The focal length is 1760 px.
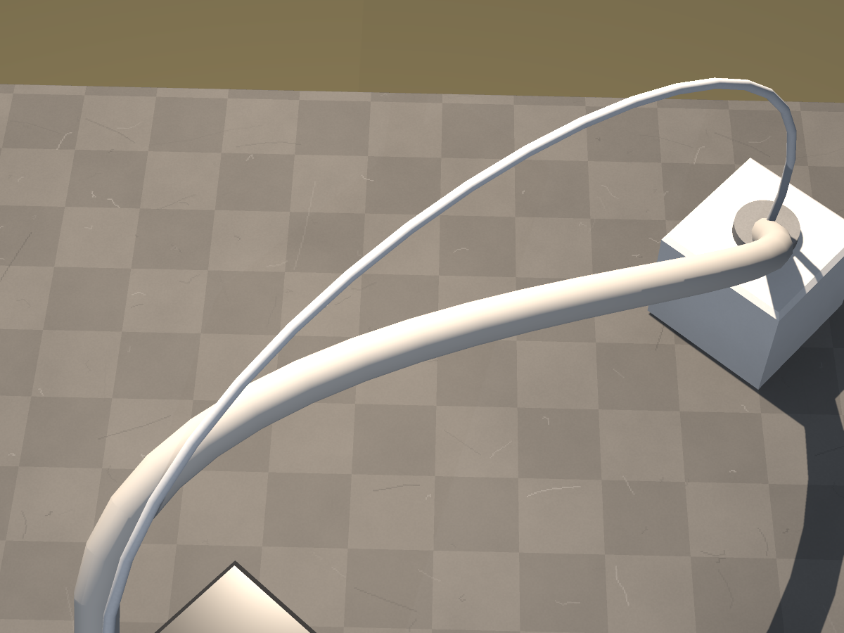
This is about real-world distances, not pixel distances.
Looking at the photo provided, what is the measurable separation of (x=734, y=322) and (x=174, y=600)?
0.24 metres

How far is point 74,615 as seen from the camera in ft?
1.61

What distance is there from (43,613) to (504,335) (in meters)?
0.24

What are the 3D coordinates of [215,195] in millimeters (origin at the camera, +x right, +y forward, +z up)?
(-90, 773, 53)

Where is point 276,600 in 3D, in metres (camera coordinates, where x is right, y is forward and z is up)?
(-0.045, 0.544, -0.088)

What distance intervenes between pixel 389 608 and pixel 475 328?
18.7cm

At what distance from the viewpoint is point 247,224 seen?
0.76 metres

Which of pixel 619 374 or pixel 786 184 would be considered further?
pixel 619 374

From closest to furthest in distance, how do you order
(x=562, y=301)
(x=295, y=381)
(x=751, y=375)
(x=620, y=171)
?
1. (x=295, y=381)
2. (x=562, y=301)
3. (x=751, y=375)
4. (x=620, y=171)

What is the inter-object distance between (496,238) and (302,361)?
0.929 feet

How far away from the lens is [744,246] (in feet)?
1.98

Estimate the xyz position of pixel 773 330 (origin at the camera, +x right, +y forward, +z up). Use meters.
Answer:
(0.136, 0.682, -0.006)

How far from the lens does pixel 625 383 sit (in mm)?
718

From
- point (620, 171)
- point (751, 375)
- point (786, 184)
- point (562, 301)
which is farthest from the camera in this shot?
point (620, 171)

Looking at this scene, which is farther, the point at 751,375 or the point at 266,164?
the point at 266,164

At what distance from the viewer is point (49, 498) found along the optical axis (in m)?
0.69

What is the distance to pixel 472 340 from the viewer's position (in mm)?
509

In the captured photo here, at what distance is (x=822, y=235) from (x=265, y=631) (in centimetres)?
29.0

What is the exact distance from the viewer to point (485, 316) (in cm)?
51.0

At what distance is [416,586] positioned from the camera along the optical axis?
664 millimetres

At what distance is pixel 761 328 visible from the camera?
686 mm

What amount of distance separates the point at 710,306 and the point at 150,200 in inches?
9.75
